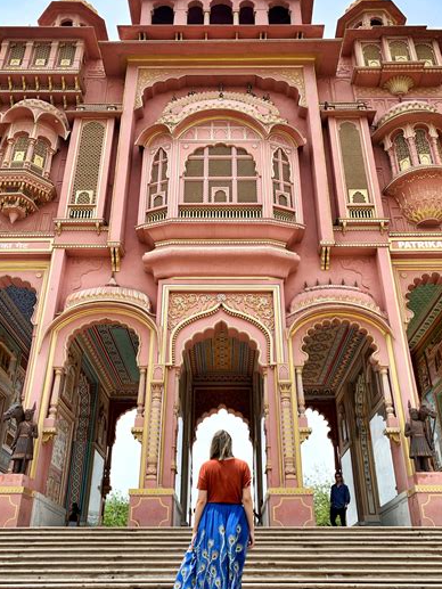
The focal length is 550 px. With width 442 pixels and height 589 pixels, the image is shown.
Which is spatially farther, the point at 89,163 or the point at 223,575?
the point at 89,163

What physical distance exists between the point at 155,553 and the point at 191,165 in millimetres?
9655

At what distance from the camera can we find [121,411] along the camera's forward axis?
63.5 feet

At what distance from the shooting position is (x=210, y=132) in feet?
47.6

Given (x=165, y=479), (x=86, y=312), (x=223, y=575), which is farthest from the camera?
(x=86, y=312)

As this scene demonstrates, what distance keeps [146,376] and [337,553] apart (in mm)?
5869

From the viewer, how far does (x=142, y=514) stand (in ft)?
32.9

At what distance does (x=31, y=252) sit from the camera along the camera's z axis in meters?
13.1

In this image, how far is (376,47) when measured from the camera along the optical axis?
55.4ft

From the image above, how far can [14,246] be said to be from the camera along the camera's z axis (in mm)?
13211

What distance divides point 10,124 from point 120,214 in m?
4.59

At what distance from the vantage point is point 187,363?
15.9 meters

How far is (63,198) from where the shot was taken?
13807mm

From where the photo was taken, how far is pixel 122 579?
5672mm

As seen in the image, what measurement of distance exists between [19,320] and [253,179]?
324 inches

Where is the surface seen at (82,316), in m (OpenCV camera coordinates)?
(-3.12, 0.49, 12.32)

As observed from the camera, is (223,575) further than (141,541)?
No

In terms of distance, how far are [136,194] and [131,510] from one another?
7894mm

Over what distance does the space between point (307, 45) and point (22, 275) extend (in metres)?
10.1

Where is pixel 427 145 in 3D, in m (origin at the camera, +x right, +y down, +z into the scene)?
(5.45, -3.93, 14.49)

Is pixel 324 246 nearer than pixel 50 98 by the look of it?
Yes

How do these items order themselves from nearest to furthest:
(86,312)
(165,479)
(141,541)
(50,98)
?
(141,541) < (165,479) < (86,312) < (50,98)

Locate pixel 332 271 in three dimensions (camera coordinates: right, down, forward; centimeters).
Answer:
(267, -54, 1315)
